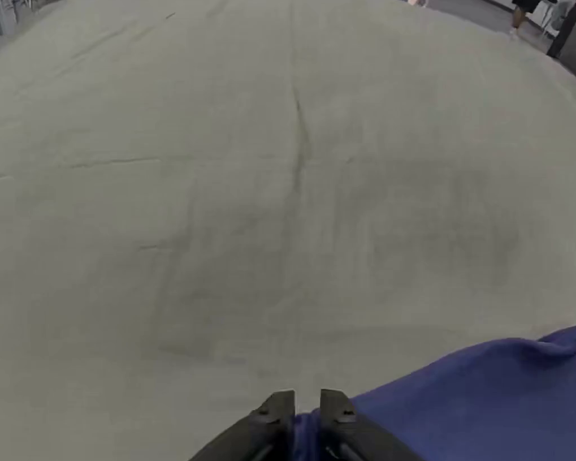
**Distance from camera to the spot at (194, 172) minus distance to the spot at (213, 254): what is it?
[A] 5 centimeters
[B] 10 centimeters**
[A]

**depth from camera for the spot at (266, 14)
[A] 56 centimeters
[B] 31 centimeters**
[A]

**Report the depth value at the spot at (220, 75).
[A] 76 centimeters
[B] 20 centimeters
[C] 39 centimeters**
[C]

**How far does the spot at (381, 110) lie from the point of view of this shot?
[A] 25 centimeters
[B] 37 centimeters
[C] 17 centimeters**
[B]

**Which has the larger distance to the camera, the spot at (563, 398) or the spot at (261, 227)?
[A] the spot at (261, 227)
[B] the spot at (563, 398)**
[A]

**Please give distance of the spot at (266, 14) from the spot at (213, 254).
[A] 13 centimeters
[B] 56 centimeters
[C] 27 centimeters**
[B]

